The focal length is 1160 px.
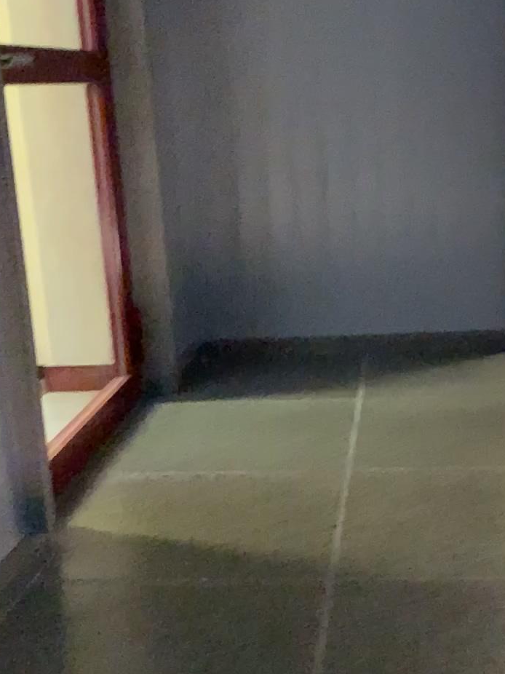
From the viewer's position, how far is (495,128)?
405 cm

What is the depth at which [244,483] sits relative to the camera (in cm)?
295

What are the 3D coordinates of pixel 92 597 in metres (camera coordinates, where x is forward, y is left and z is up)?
(2.33, 0.33, -0.53)

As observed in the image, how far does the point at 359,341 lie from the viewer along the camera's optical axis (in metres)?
4.30

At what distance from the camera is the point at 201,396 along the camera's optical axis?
12.6 feet

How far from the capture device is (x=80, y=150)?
3.79 meters

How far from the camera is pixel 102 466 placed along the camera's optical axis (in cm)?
315

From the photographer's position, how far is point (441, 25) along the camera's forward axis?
401 centimetres

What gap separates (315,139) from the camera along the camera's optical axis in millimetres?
4161

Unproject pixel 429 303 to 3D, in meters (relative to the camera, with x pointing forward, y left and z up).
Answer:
(4.23, -0.65, 0.12)

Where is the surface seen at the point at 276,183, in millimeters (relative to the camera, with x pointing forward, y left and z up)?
(4211, -91, 554)

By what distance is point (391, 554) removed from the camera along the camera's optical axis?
96.5 inches
